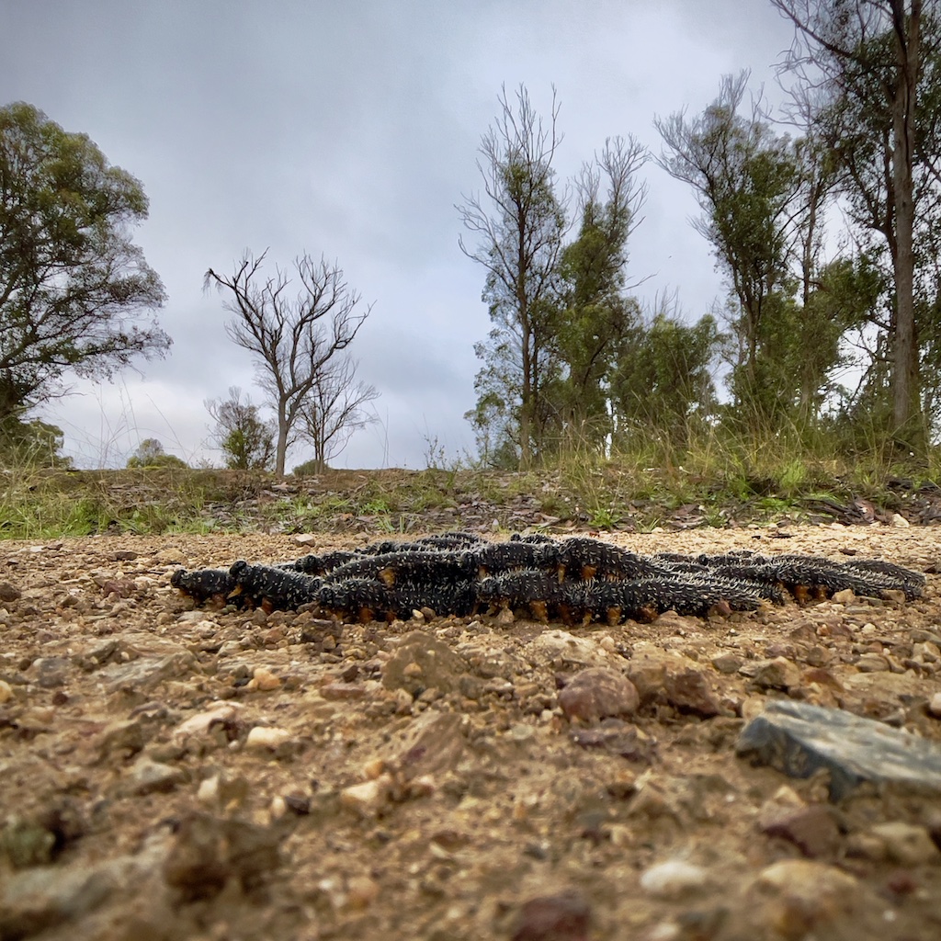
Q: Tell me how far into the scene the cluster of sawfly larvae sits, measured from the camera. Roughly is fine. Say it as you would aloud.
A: twenty-two centimetres
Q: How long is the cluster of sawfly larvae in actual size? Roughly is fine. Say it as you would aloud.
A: twenty-four centimetres
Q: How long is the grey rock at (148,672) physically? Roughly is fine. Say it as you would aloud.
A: two centimetres
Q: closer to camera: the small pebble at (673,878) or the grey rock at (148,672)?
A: the small pebble
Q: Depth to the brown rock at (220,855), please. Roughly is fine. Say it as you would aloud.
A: ten centimetres
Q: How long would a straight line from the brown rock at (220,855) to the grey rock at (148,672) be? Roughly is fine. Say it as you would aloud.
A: eight centimetres
